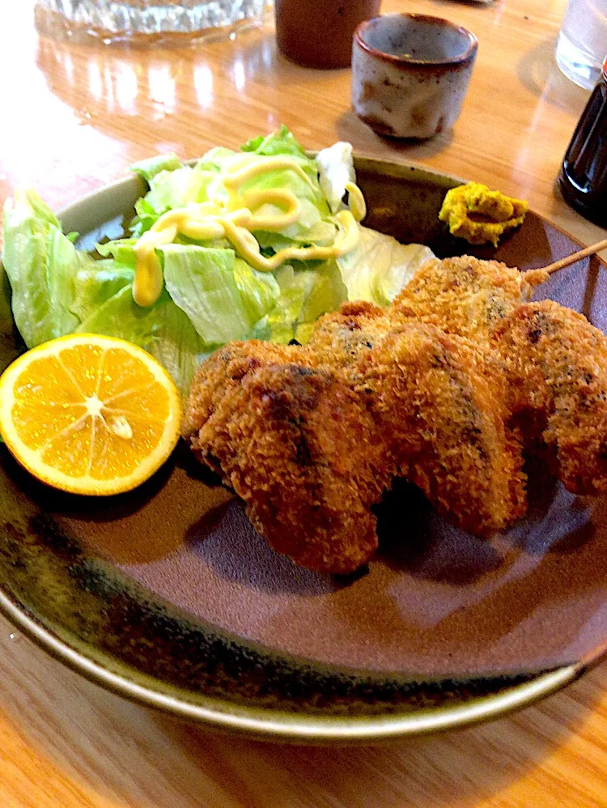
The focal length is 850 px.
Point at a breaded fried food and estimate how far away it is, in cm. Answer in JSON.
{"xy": [355, 433], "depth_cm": 25.6}
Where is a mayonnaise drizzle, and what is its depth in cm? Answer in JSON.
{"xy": [243, 226], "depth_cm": 32.6}
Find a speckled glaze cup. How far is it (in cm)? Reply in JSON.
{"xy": [410, 74], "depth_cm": 38.0}
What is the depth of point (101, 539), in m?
0.260
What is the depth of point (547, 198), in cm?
39.6
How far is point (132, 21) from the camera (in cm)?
49.6
